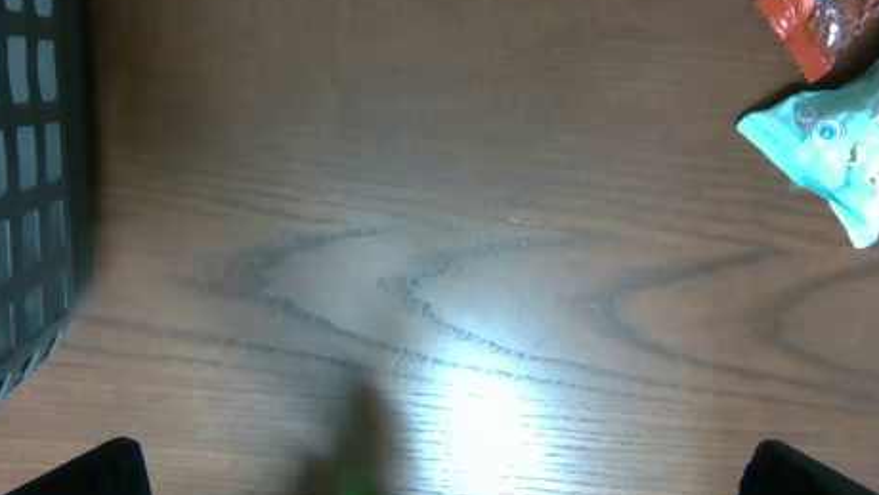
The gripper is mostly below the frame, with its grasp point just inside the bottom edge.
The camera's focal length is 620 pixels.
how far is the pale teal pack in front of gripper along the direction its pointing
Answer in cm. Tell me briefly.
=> 21.2cm more.
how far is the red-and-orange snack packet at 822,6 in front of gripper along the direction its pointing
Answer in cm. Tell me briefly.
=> 24.6cm more.
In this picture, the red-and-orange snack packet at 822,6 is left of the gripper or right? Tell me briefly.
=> Right, judging by the image.
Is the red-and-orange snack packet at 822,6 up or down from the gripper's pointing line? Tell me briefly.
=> It's up.
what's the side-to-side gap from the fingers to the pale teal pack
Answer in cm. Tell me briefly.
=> Best guess: 19.3cm right.
